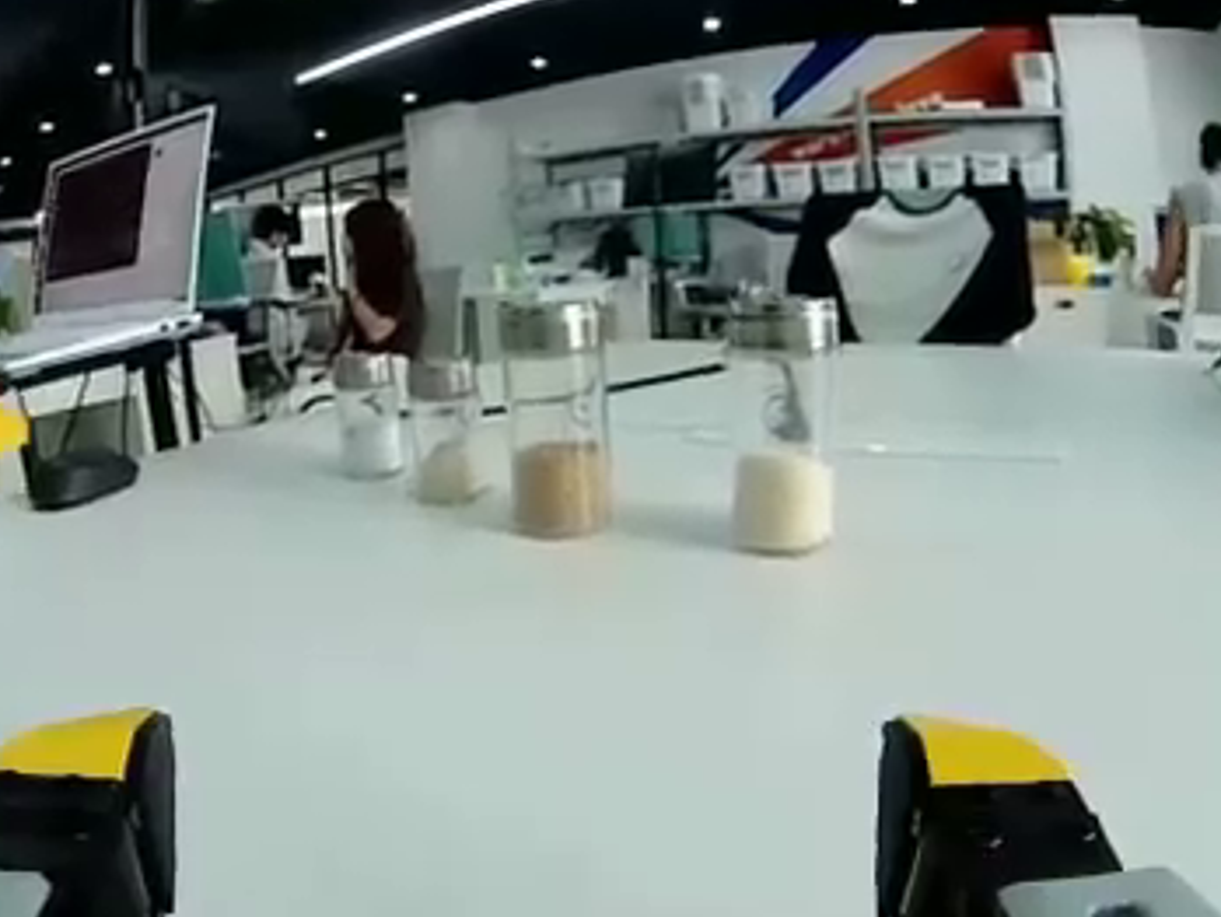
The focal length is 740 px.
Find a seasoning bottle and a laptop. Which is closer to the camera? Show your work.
Seasoning bottle: at (554, 341), depth ≈ 37.2 cm
Laptop: at (120, 236), depth ≈ 77.8 cm
Depths: 37.2 < 77.8
Answer: seasoning bottle
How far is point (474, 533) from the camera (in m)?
0.407
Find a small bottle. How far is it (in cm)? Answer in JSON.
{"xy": [369, 397], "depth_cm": 51.4}
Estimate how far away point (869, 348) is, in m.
0.990
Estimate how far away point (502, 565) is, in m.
0.362
